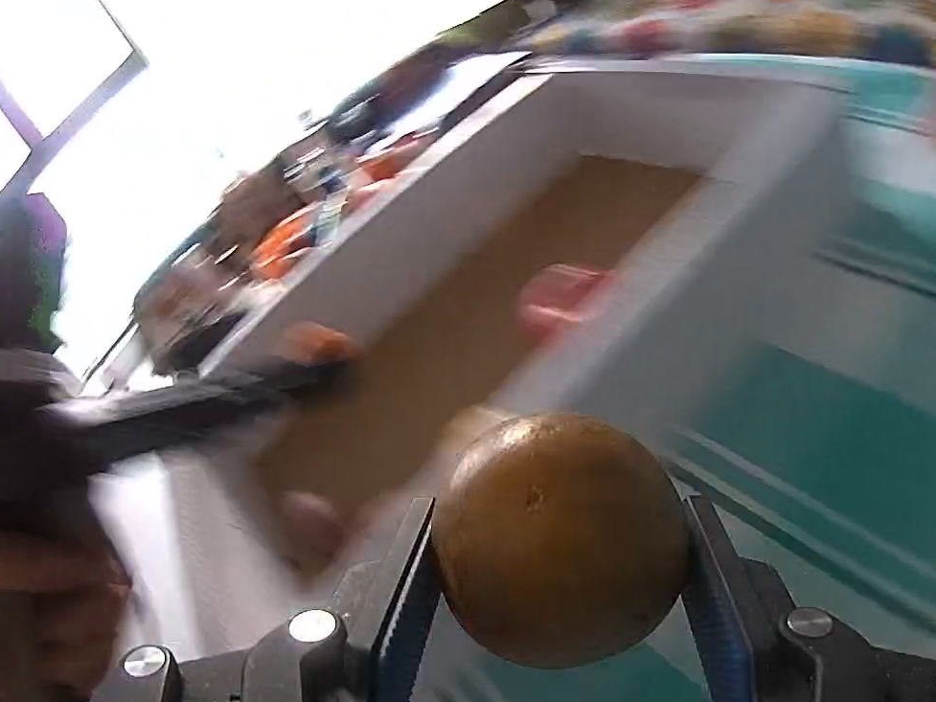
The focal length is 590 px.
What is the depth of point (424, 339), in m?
0.48
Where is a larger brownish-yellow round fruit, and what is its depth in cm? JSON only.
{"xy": [556, 525], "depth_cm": 9.4}
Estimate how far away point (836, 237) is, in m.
0.36
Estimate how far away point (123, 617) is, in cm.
16.8
